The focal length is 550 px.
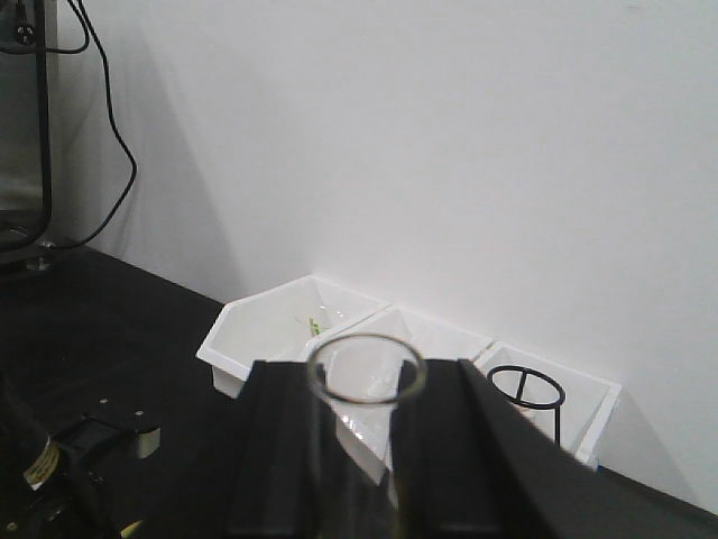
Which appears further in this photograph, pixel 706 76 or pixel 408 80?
pixel 408 80

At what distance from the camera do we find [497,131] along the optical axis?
2.289 feet

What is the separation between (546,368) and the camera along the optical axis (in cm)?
70.1

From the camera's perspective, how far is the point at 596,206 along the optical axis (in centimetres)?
65.0

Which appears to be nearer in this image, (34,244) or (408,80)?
(408,80)

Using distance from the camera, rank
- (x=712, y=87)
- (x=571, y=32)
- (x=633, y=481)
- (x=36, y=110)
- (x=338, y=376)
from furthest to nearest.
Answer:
(x=36, y=110) → (x=633, y=481) → (x=571, y=32) → (x=712, y=87) → (x=338, y=376)

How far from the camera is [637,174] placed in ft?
2.041

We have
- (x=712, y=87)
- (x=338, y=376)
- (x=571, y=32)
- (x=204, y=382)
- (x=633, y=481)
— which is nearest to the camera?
(x=338, y=376)

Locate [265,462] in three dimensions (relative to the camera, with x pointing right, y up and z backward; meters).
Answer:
(-0.014, -0.032, -0.085)

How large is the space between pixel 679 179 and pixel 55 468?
2.062 ft

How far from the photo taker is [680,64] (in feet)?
1.910

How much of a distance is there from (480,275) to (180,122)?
61.6cm

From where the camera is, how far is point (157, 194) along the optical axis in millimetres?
1082

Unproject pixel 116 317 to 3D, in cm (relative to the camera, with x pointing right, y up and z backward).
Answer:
(-40.7, -10.9, -93.7)

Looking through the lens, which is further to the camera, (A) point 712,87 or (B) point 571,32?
(B) point 571,32

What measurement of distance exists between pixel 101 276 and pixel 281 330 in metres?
0.475

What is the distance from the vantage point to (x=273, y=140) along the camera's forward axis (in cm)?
89.8

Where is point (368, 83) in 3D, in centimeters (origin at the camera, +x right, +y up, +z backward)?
(1.5, 23.8, -78.4)

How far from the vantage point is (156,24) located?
99.5cm

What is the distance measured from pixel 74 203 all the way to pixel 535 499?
1.348m

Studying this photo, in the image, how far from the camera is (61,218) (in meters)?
1.080

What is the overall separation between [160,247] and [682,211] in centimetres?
89.7

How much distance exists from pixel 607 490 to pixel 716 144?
62.3 centimetres
